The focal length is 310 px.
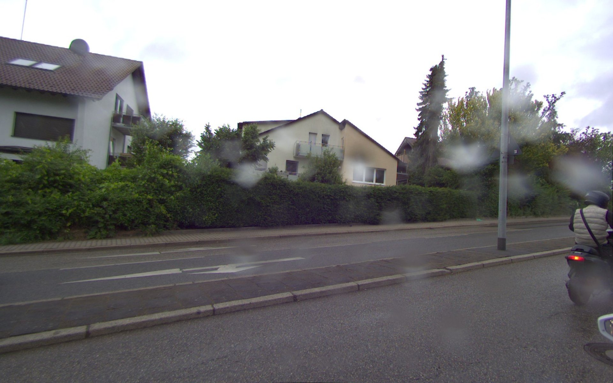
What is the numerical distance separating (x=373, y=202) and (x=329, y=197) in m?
3.05

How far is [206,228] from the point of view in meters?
13.6

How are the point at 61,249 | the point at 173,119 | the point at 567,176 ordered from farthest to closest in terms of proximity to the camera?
the point at 567,176, the point at 173,119, the point at 61,249

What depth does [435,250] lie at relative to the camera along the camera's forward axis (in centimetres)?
821

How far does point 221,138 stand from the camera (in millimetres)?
23976

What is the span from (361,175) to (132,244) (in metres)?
21.9

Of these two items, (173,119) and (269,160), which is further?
(269,160)

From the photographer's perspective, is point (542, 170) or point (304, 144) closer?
point (304, 144)

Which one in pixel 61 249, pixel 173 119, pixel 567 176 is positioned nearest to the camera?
pixel 61 249

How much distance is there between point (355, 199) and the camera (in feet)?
58.5

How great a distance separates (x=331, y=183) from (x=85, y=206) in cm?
1117

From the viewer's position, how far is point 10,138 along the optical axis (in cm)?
1748

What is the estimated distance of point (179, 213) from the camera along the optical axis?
12.9m

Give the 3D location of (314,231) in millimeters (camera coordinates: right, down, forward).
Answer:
(238, 1626, 14170)

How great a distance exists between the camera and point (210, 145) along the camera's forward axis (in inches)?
945

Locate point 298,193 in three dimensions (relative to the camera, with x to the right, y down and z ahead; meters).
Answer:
(-0.51, -0.01, 15.79)

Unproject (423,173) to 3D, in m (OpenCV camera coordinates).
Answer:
(11.36, -1.94, 31.14)

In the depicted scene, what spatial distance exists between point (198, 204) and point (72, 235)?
172 inches

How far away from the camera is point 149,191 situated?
12381 millimetres

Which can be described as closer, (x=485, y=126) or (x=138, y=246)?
(x=138, y=246)

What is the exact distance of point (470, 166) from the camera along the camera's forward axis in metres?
24.5

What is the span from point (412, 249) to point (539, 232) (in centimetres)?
888

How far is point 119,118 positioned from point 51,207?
13608mm
